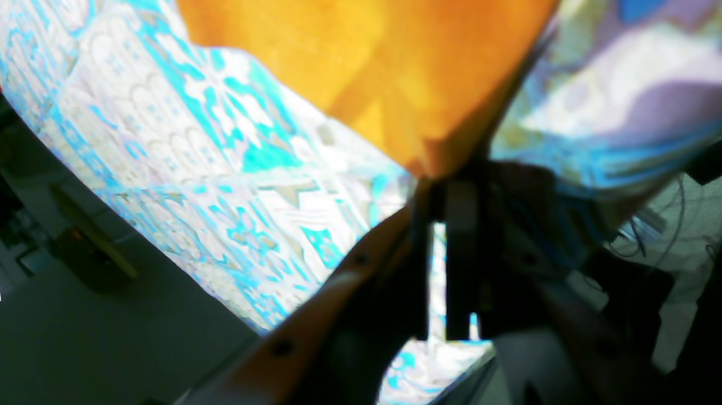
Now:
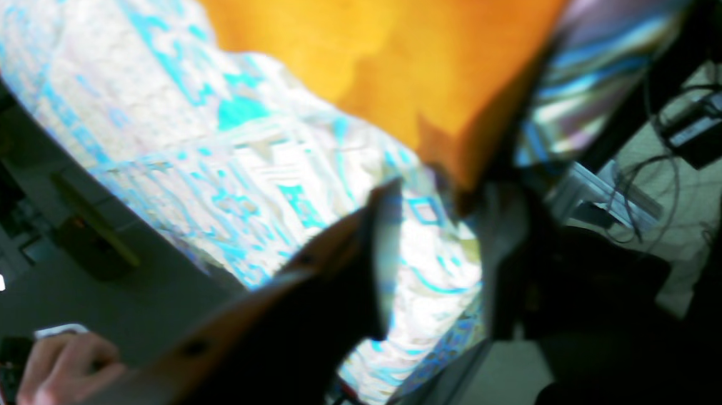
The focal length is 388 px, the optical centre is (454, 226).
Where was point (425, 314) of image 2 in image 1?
[448, 359]
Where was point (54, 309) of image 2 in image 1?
[51, 321]
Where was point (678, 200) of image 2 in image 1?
[683, 215]
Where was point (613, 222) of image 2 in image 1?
[617, 236]
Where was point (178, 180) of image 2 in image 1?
[192, 211]
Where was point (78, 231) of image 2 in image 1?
[76, 242]
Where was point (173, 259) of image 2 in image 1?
[172, 270]
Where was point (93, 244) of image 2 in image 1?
[91, 255]
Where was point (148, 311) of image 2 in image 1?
[146, 323]
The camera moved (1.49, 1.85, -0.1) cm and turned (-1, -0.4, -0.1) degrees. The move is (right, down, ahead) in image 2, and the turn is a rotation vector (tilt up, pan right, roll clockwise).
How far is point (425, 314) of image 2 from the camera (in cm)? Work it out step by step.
In image 1: (448, 359)
Lens distortion: small
Without the rotation = (448, 359) rotated by (1, 0.4, 0.1) degrees = (451, 351)
Shift in y = 351 - 314 = 37 px
Pixels from centre = 351 - 226 = 125 px
Depth = (focal length * move down - pixels from centre * move ahead) / shift = (388 * 1.85 - 125 * (-0.1)) / 37 = (717.8 - (-12.5)) / 37 = 730.3 / 37 = 19.7 cm
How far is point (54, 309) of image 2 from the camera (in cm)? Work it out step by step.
In image 1: (51, 321)
Lens distortion: too large to triangulate
Estimated depth ≈ 194.2 cm
